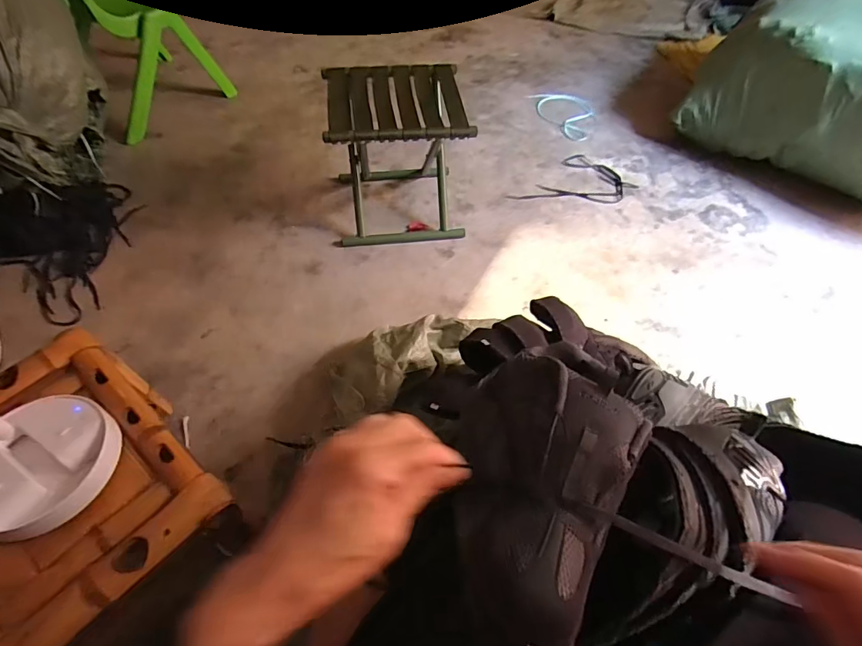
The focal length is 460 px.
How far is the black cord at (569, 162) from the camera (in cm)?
127.9
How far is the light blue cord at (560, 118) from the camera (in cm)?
147.1
